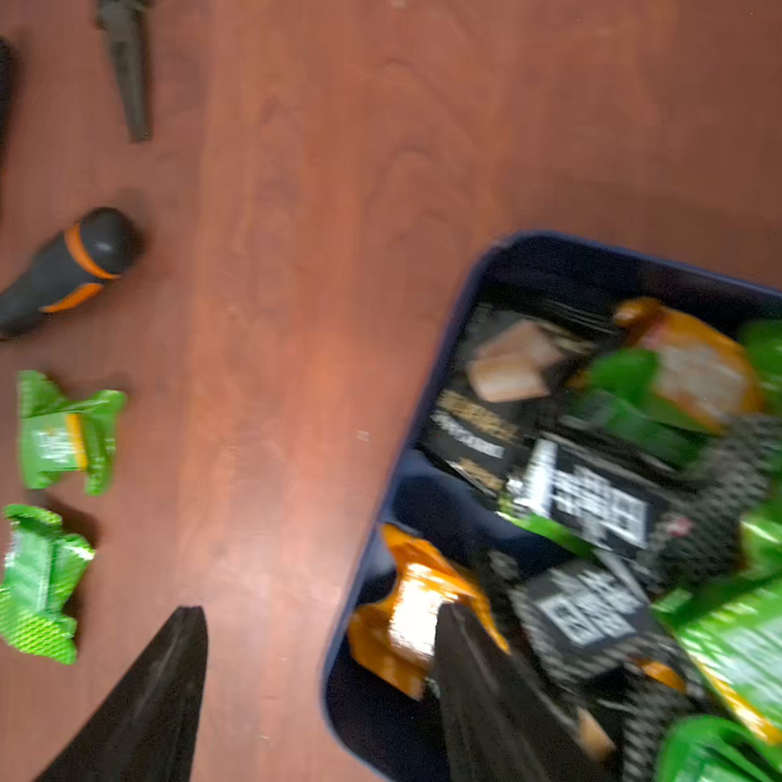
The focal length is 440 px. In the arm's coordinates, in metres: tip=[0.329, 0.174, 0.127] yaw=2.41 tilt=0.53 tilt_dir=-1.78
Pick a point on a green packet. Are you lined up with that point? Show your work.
Green packet: pixel (68, 431)
Spot straight below the gripper: (398, 497)
Gap right in the picture ~ -0.181 m
Gap up in the picture ~ 0.025 m
Picture right, in the arm's axes = (cos(yaw), sin(yaw)) = (cos(2.41), sin(2.41)) = (-0.744, 0.668)
Picture up, in the arm's axes = (-sin(yaw), cos(yaw)) = (-0.668, -0.744)
Move = gap right * picture right + gap up * picture up = -0.181 * (-0.744, 0.668) + 0.025 * (-0.668, -0.744) = (0.118, -0.140) m
Target = tip + move = (0.329, 0.174) + (0.118, -0.140) = (0.447, 0.034) m
Distance to move = sqrt(0.118**2 + (-0.140)**2) = 0.183 m
Lined up (within 0.02 m)? 0.183 >= 0.02, so no
